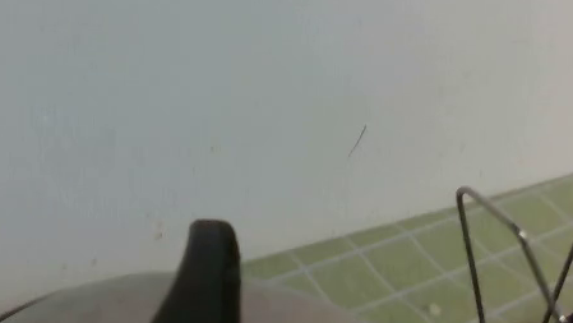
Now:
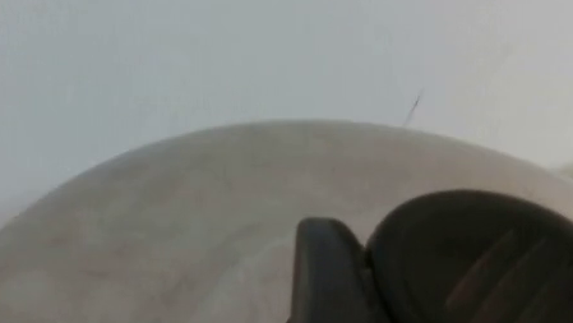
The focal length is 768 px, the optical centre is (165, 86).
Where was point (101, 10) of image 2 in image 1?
[72, 88]
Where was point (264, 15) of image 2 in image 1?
[214, 93]
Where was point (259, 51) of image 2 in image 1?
[211, 123]
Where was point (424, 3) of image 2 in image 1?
[354, 83]
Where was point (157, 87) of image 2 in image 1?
[121, 154]
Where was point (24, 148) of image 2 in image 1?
[4, 207]
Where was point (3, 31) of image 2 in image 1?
out of view
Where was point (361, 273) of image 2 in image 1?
on the gripper
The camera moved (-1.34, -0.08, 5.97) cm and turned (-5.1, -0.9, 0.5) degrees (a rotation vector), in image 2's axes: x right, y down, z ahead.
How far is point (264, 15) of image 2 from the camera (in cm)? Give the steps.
In image 1: (214, 93)
Lens distortion: small
Without the rotation = (214, 93) rotated by (5.1, 0.9, -0.5) degrees = (226, 24)
Disparity in x = 226 − 264 = -38 px
Pixels from centre = 226 − 165 = 61 px
Depth = (focal length × move right − pixels from centre × move ahead) / disparity = (768 × (-1.34) − 61 × 5.97) / (-38) = (-1029.12 − 364.17) / (-38) = -1393.29 / (-38) = 36.7 cm
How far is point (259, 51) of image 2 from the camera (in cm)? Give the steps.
In image 1: (211, 123)
Lens distortion: small
Without the rotation = (211, 123) rotated by (5.1, 0.9, -0.5) degrees = (223, 54)
Disparity in x = 223 − 259 = -36 px
Pixels from centre = 223 − 165 = 58 px
Depth = (focal length × move right − pixels from centre × move ahead) / disparity = (768 × (-1.34) − 58 × 5.97) / (-36) = (-1029.12 − 346.26) / (-36) = -1375.38 / (-36) = 38.2 cm
